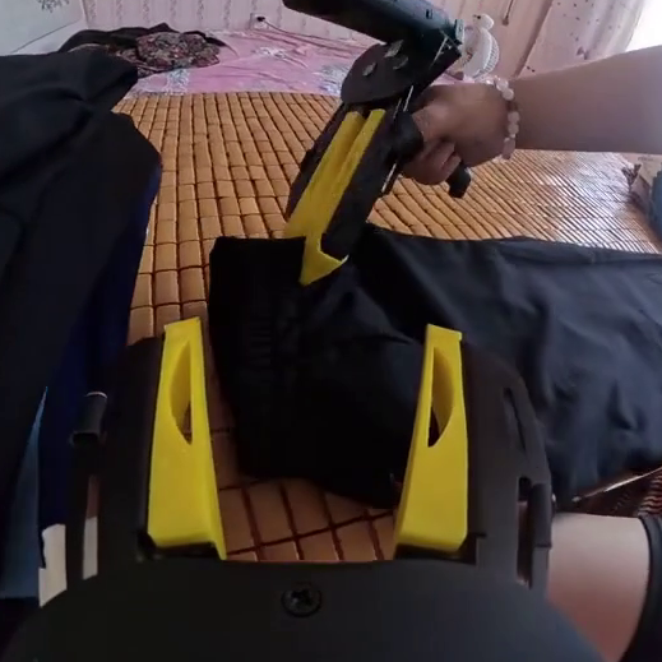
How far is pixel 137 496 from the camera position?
6.4 centimetres

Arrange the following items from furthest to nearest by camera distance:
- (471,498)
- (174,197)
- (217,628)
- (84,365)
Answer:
(174,197) → (84,365) → (471,498) → (217,628)

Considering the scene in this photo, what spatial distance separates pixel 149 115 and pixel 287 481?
67.7cm

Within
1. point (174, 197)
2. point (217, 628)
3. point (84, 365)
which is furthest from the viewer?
point (174, 197)

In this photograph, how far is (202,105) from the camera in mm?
615

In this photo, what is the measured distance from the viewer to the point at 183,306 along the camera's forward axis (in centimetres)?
30.2

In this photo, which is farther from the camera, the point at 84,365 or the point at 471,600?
the point at 84,365

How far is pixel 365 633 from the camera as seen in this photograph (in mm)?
43

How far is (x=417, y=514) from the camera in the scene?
0.07m

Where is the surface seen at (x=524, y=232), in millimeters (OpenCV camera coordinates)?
(316, -156, 524)

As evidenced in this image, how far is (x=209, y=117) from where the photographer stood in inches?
22.38

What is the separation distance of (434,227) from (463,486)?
0.42 m

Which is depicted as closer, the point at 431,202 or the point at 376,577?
the point at 376,577

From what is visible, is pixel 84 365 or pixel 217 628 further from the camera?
pixel 84 365

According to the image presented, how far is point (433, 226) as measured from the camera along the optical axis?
448 mm

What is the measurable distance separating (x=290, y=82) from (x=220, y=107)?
0.33m

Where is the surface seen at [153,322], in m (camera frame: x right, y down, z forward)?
(-0.153, -0.007, 0.289)

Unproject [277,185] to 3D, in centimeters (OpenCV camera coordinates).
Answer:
(-6.9, -18.9, 44.4)

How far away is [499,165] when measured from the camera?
2.286ft

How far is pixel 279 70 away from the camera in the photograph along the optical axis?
891 mm

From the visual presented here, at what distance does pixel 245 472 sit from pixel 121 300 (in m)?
0.14

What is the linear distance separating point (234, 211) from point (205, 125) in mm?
284

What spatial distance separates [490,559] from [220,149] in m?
0.57
